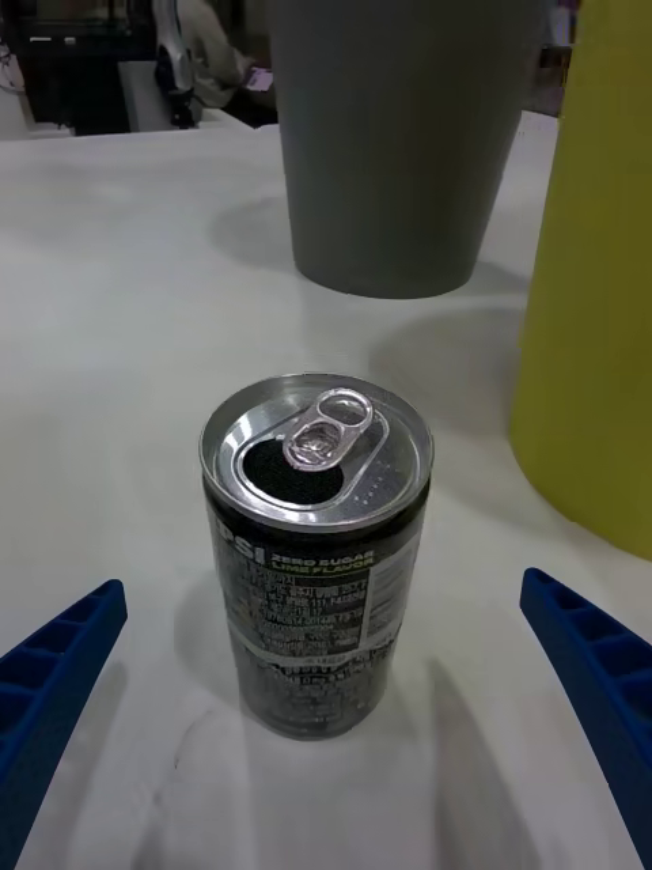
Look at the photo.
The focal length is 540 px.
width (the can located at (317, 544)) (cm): 5
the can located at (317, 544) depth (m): 0.11
